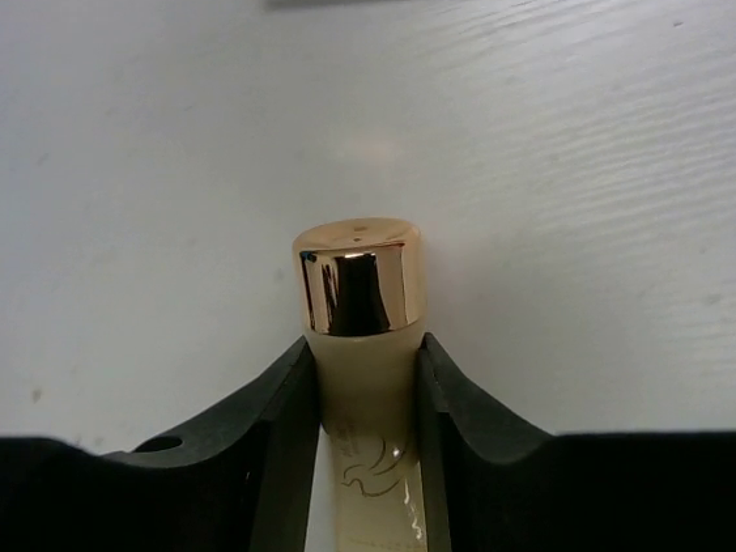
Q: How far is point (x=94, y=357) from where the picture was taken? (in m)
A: 0.21 metres
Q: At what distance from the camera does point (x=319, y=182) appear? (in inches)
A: 7 inches
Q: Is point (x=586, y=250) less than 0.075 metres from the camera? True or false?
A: false
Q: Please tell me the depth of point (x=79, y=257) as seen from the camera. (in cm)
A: 20 centimetres
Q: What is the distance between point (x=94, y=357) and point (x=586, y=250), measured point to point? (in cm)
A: 19 centimetres
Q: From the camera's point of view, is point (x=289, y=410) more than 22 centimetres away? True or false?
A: false
